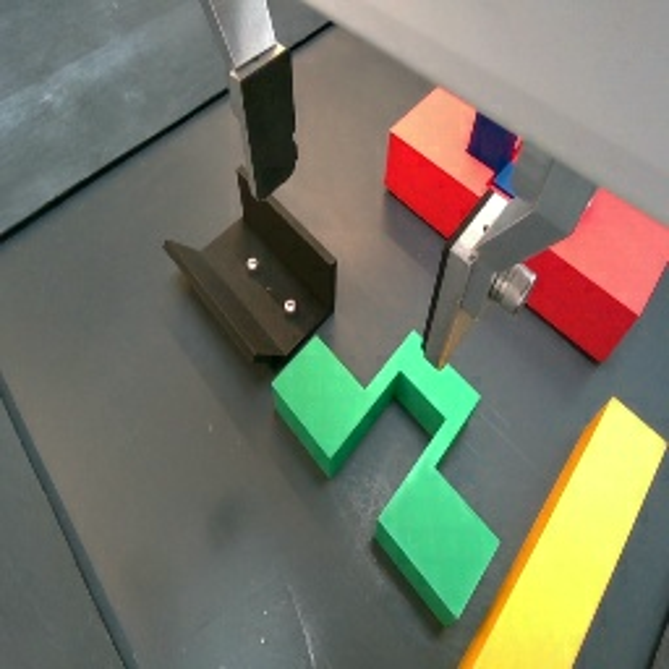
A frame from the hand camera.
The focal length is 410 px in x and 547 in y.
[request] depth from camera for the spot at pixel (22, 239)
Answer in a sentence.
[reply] The camera is separated from the spot at pixel (22, 239) by 39.3 centimetres.
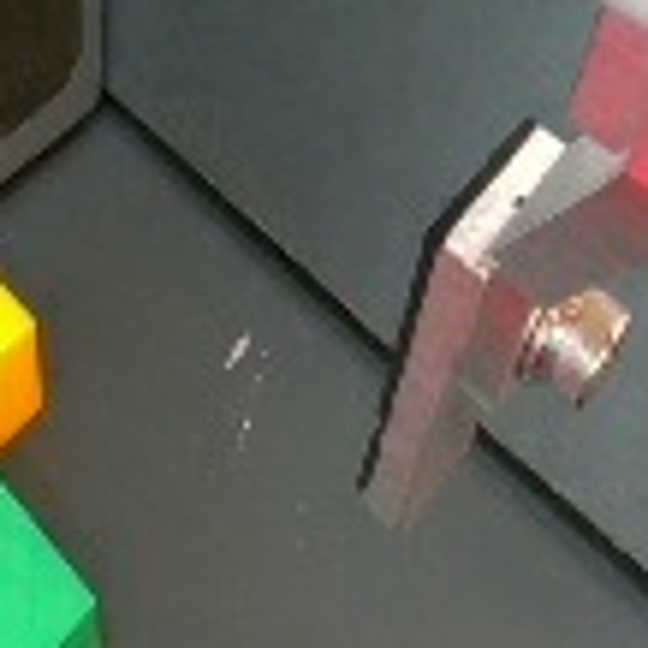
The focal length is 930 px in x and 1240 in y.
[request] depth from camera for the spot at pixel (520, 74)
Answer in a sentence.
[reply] The camera is separated from the spot at pixel (520, 74) by 35.3 centimetres.
